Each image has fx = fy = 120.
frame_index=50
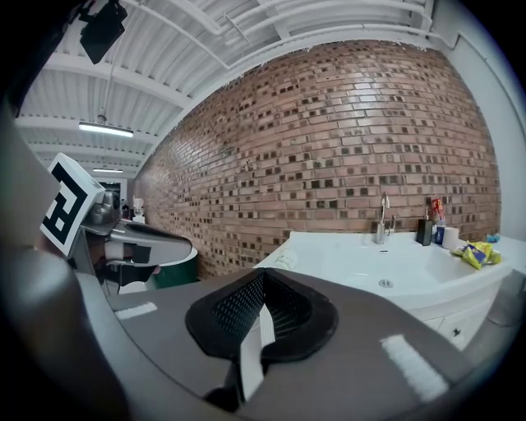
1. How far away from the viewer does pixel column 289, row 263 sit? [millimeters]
The depth is 343 millimeters.
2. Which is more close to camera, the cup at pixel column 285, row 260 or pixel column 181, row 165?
The cup at pixel column 285, row 260 is nearer.
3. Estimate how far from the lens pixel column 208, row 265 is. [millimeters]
It's about 1217 millimeters away.
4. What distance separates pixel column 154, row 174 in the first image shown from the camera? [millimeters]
That's 2209 millimeters.
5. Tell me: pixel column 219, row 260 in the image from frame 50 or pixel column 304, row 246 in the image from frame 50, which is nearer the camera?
Looks like pixel column 304, row 246 in the image from frame 50.
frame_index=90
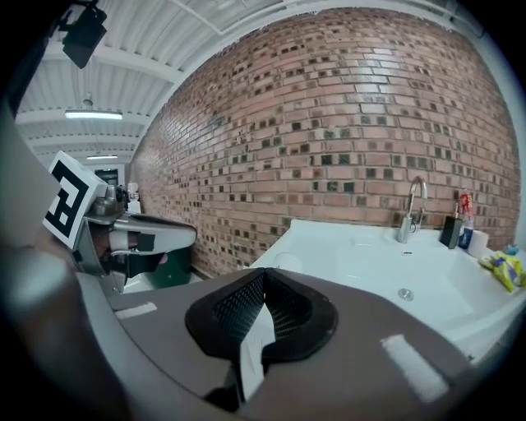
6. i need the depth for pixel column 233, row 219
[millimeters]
Close to 832 millimeters.
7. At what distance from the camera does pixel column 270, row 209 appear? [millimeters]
I'd say 681 millimeters.
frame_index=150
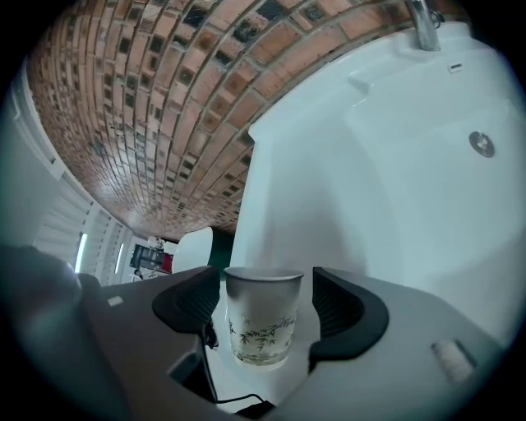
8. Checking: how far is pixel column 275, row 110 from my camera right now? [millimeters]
I'd say 261 millimeters.
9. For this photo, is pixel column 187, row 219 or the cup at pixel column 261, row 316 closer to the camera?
the cup at pixel column 261, row 316
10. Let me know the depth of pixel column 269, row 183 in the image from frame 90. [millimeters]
660 millimeters from the camera.
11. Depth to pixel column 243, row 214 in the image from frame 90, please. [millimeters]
Looks like 780 millimeters.
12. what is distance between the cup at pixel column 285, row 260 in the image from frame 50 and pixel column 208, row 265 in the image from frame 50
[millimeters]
It's about 1203 millimeters.
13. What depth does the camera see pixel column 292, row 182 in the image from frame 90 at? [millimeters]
The depth is 596 millimeters.
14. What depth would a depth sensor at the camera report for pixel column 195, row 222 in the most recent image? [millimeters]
It's 1213 millimeters away.
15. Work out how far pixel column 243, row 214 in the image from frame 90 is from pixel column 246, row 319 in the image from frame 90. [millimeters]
My estimate is 720 millimeters.
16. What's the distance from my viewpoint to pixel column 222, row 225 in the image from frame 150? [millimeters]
Somewhere near 1196 millimeters.
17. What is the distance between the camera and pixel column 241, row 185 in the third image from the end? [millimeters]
Roughly 969 millimeters.
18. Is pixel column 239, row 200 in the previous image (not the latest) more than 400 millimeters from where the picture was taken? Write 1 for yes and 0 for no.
1
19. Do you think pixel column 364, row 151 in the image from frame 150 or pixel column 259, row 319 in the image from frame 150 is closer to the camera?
Should be pixel column 259, row 319 in the image from frame 150.
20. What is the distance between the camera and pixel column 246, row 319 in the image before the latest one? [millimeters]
Roughly 70 millimeters from the viewpoint.
